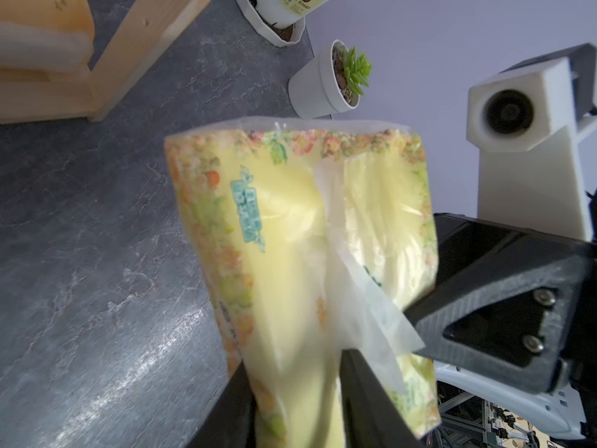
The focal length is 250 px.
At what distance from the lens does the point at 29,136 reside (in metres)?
0.17

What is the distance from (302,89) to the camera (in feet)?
1.25

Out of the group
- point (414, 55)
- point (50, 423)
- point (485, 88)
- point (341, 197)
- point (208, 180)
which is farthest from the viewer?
point (414, 55)

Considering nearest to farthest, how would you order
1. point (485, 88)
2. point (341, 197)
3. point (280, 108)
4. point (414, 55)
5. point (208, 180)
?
point (208, 180) → point (341, 197) → point (485, 88) → point (280, 108) → point (414, 55)

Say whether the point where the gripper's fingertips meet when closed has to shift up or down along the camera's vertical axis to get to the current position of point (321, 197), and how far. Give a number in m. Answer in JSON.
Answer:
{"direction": "up", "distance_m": 0.057}

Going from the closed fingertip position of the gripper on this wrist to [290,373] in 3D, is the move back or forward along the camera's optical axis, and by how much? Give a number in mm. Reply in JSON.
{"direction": "back", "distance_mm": 24}

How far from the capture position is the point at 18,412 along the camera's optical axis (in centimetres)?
15.5

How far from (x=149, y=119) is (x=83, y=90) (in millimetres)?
57

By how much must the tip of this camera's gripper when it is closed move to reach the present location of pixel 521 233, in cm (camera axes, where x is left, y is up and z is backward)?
(-9.3, 4.6, -0.9)

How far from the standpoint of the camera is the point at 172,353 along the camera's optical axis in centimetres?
22.7

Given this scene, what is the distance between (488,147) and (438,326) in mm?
75

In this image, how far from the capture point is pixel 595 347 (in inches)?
3.88

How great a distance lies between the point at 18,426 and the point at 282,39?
1.495 feet

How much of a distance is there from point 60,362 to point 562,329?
27.6 cm

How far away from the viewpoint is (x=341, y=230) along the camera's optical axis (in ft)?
0.28

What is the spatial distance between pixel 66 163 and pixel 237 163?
0.19 m

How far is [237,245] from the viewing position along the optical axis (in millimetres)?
67

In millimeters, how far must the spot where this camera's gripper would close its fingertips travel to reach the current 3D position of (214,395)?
213

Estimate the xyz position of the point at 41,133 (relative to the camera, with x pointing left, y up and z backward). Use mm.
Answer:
(176, 58, -171)

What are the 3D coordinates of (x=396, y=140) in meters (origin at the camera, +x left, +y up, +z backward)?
(-0.037, 0.029, -0.094)

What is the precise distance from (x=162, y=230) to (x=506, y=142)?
0.810 ft

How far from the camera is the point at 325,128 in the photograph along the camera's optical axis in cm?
8.3

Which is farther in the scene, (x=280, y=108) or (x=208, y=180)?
(x=280, y=108)

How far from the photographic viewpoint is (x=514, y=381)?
0.10 meters

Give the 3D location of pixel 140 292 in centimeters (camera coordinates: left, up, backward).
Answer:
(13.2, -5.4, -21.1)

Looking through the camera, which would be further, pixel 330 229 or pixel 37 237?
pixel 37 237

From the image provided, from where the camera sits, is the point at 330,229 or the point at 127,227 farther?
the point at 127,227
